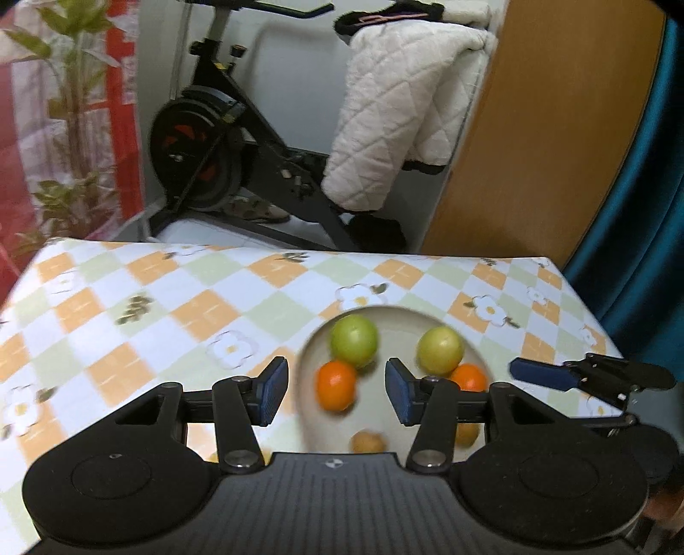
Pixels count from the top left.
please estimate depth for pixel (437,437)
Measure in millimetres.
Roughly 68 millimetres from the viewpoint.
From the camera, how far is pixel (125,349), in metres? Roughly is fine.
It's 0.26 metres away.
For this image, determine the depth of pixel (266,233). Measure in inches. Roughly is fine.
It's roughly 49 inches from the lens.
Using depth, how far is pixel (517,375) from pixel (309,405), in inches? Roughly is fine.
That's roughly 7 inches.
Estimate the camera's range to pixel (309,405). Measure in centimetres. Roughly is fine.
25 centimetres, roughly.
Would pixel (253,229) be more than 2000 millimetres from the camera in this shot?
No
